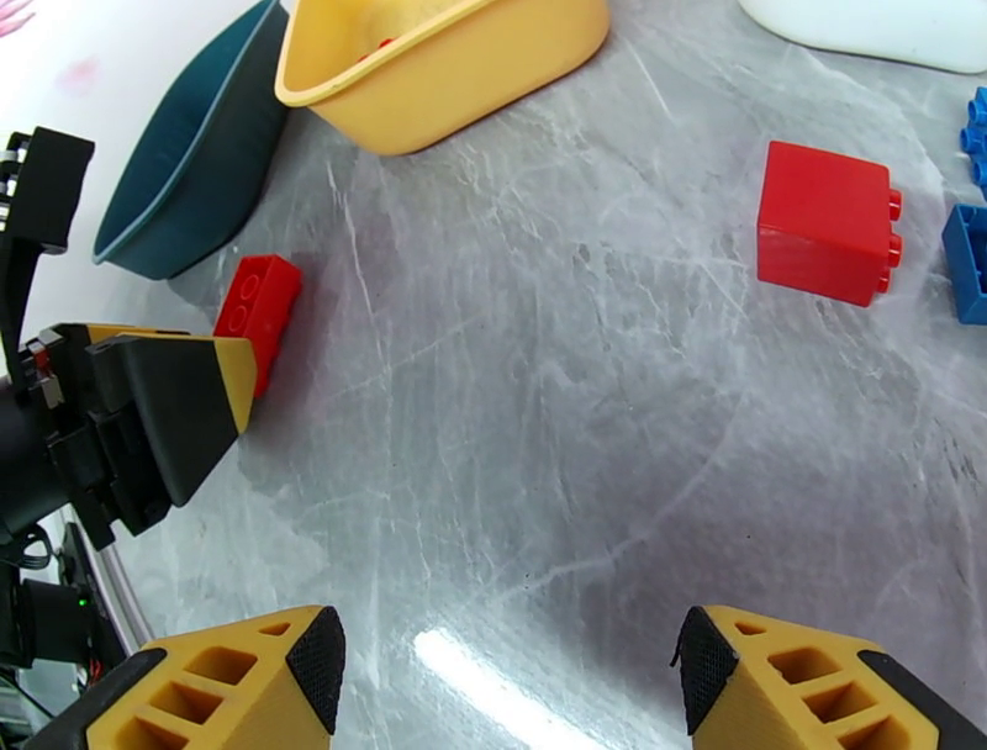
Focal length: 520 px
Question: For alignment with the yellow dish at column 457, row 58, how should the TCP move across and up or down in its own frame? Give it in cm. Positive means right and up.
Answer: -2.1, 11.6

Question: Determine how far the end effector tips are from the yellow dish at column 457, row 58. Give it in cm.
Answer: 19.4

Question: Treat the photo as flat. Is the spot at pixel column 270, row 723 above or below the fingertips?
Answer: Below.

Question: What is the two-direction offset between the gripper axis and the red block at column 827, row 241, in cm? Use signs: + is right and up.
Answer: 8.0, 6.5

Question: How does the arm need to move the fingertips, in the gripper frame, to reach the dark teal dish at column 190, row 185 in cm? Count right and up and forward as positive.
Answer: -18.0, 7.3, 20.2

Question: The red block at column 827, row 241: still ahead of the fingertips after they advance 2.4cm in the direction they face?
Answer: Yes.

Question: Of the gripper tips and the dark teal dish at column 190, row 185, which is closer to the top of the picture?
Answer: The dark teal dish at column 190, row 185.

